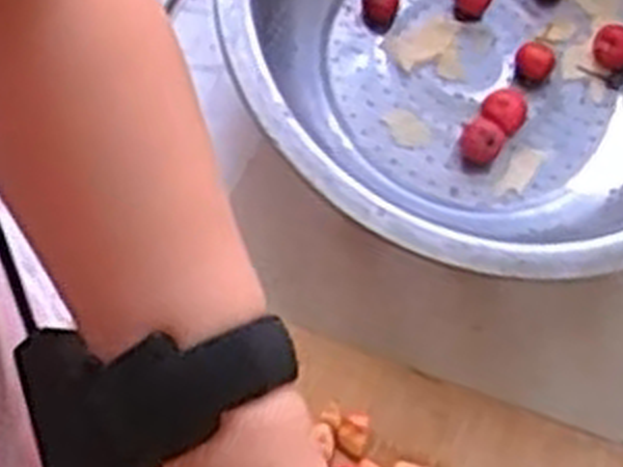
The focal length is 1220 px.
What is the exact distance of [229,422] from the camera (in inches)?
14.36

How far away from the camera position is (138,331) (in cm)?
37.1

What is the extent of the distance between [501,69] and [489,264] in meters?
0.157

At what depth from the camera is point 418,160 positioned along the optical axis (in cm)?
61.7

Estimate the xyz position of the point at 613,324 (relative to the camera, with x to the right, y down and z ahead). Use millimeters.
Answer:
(146, 44, 596)

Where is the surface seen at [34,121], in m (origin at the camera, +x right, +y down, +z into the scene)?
(-0.084, -0.034, 0.368)

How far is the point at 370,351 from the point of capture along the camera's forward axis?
561mm

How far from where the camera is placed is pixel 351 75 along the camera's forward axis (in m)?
0.631

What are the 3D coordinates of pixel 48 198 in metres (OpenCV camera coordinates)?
(-0.080, -0.011, 0.370)

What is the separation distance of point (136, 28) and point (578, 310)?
0.306 metres

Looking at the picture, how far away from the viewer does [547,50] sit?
0.631 m

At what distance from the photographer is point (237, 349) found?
366mm

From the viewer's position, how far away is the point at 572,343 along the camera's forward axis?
0.593 metres

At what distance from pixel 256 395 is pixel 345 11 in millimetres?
319

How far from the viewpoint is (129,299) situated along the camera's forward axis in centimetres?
36.8
